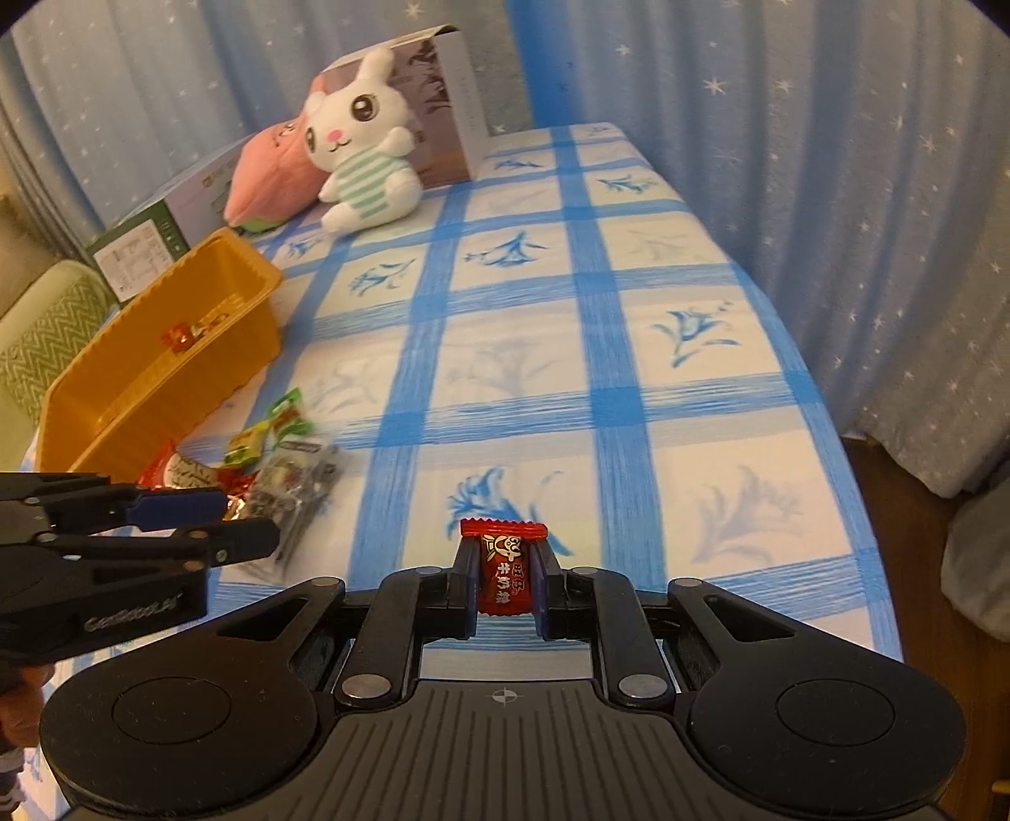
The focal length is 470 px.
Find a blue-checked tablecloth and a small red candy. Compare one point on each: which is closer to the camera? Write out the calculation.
Blue-checked tablecloth: pixel (663, 405), depth ≈ 24.1 cm
Small red candy: pixel (504, 572), depth ≈ 12.9 cm
Comparison: 12.9 < 24.1
Closer to the camera: small red candy
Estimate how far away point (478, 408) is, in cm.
26.7
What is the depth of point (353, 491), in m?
0.249
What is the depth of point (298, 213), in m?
0.549
